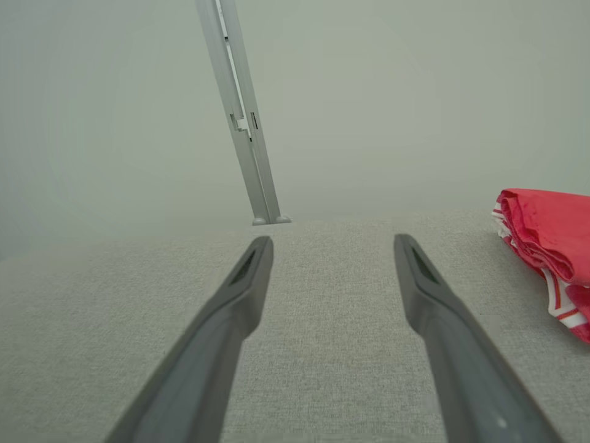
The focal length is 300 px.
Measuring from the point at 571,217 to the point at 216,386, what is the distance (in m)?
0.336

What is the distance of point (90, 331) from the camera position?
32.0 cm

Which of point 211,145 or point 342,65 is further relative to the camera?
point 211,145

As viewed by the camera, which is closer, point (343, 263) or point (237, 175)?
point (343, 263)

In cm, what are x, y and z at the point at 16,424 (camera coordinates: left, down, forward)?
(21.9, 15.9, 24.2)

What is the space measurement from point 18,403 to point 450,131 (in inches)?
30.42

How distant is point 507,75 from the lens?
572 mm

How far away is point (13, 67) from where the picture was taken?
0.745 metres

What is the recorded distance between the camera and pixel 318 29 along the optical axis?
0.601 meters

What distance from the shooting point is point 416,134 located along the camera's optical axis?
0.655m

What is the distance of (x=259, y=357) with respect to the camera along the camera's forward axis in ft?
0.826

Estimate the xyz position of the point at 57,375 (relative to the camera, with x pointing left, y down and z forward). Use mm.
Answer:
(210, 136, 278)

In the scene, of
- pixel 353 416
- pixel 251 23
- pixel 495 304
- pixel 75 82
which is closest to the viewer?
pixel 353 416

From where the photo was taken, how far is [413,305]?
8.4 cm

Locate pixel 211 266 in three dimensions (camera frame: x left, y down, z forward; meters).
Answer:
(0.104, 0.056, 0.391)

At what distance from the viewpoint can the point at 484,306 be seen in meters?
0.252

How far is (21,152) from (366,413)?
1.071m

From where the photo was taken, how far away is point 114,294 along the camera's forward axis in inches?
14.66

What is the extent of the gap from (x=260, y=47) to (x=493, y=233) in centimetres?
56.9

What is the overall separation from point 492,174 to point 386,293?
55.7cm

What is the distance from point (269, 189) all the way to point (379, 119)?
1.036ft

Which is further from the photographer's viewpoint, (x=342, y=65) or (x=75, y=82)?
(x=75, y=82)

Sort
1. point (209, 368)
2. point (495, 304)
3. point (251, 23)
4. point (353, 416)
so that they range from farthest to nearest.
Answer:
point (251, 23)
point (495, 304)
point (353, 416)
point (209, 368)
